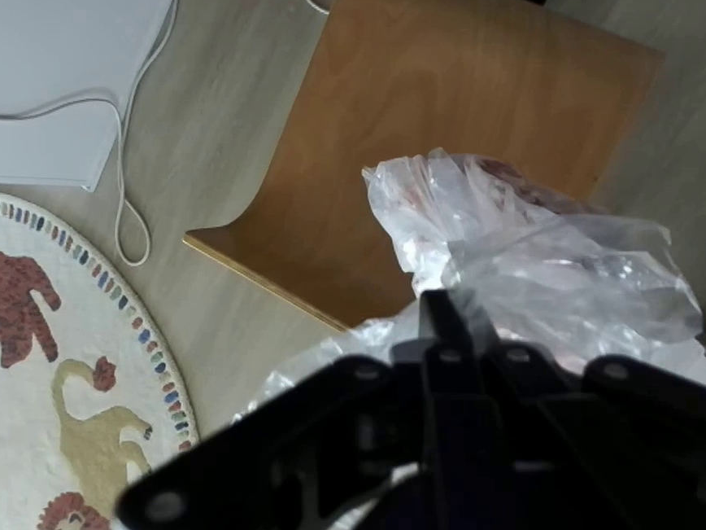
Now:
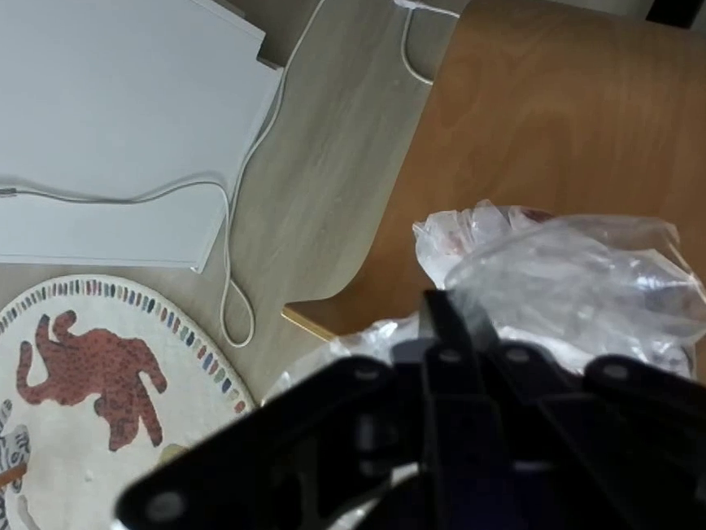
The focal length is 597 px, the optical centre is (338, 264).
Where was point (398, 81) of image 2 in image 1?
[293, 7]
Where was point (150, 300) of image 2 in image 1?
[38, 217]
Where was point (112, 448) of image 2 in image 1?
[4, 365]
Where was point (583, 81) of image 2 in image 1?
[448, 42]
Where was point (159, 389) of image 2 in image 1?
[53, 307]
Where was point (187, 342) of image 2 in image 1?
[81, 260]
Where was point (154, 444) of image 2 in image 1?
[50, 360]
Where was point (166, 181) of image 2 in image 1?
[54, 97]
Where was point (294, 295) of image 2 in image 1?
[191, 216]
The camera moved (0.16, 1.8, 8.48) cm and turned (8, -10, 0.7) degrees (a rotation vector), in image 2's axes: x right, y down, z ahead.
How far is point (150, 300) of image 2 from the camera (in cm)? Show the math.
Match in image 1: (38, 217)
Lens distortion: small
Without the rotation = (38, 217) rotated by (-8, 10, -0.7) degrees = (159, 304)
Parallax in x = 159 - 150 = 9 px, too small to triangulate
Estimated depth: about 156.9 cm
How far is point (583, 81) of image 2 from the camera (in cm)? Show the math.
Match in image 1: (448, 42)
Lens distortion: small
Without the rotation = (448, 42) rotated by (-8, 10, -0.7) degrees = (551, 123)
Parallax in y = 123 - 81 = 42 px
Pixels from centre = 123 - 264 = -141 px
Depth = (focal length * move down - pixels from centre * move ahead) / parallax = (597 * 1.8 - (-141) * 8.48) / 42 = (1074.6 - (-1195.68)) / 42 = 2270.28 / 42 = 54.1 cm
